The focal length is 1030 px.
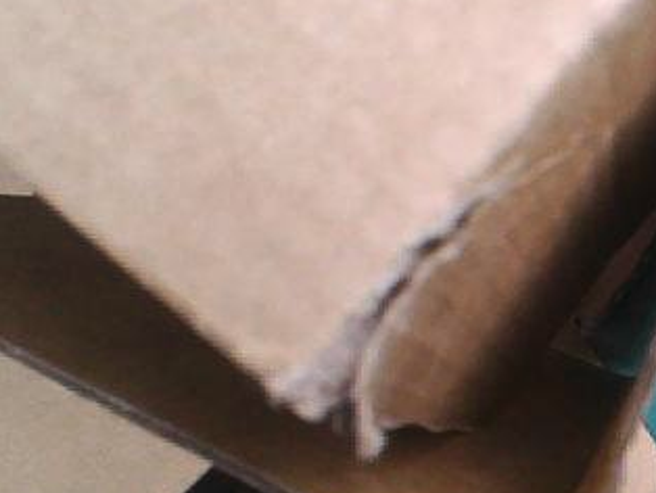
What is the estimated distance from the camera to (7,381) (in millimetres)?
317

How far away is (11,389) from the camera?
316 mm

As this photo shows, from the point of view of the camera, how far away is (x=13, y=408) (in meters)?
0.316

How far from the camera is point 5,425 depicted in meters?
0.317
